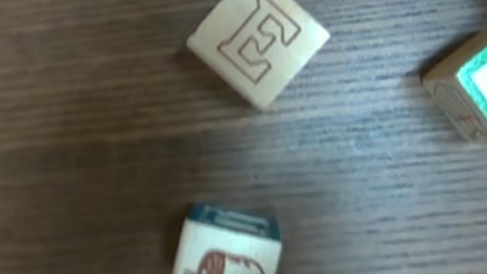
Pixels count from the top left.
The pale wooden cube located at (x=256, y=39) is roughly 3 centimeters across.
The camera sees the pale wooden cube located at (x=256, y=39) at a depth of 15 centimeters.
